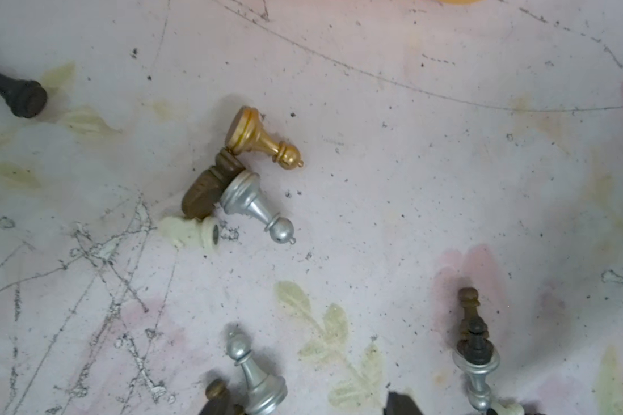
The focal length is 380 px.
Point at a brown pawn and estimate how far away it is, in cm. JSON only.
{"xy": [205, 193], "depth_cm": 19.3}
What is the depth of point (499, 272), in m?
0.238
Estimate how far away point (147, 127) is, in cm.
20.2
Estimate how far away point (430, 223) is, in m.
0.230
